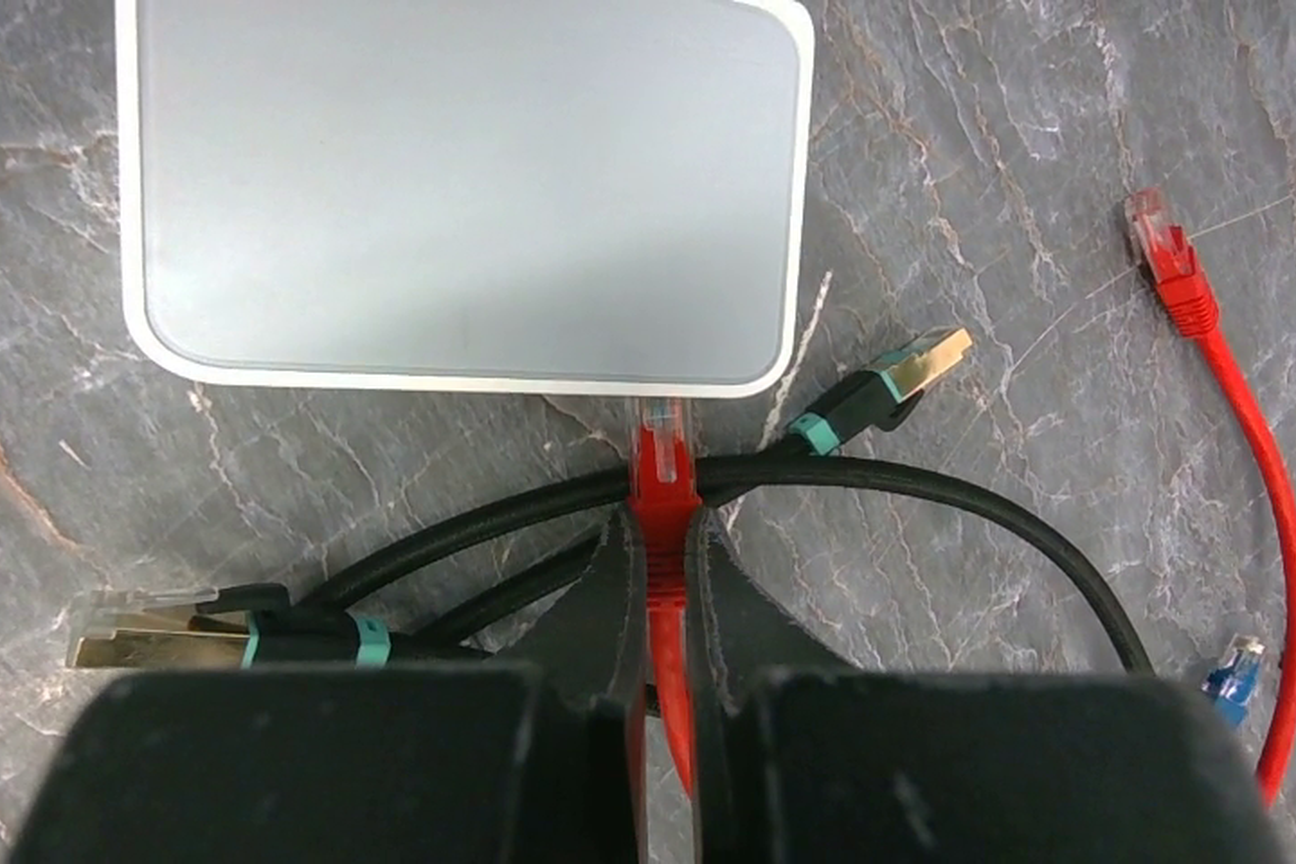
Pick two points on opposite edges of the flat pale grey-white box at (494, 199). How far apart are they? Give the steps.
Real size ~ 10.3 cm
Endpoints: (121, 199), (803, 199)
Apparent size = 803 - 121 = 682 px
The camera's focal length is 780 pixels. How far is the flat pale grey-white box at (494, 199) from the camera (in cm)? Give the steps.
Distance = focal length * real size / apparent size = 780 * 10.3 / 682 = 11.8 cm
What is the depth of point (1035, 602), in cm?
20.9
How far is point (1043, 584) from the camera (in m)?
0.209
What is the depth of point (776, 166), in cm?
13.2
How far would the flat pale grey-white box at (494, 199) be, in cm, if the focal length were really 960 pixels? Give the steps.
Distance = focal length * real size / apparent size = 960 * 10.3 / 682 = 14.5 cm
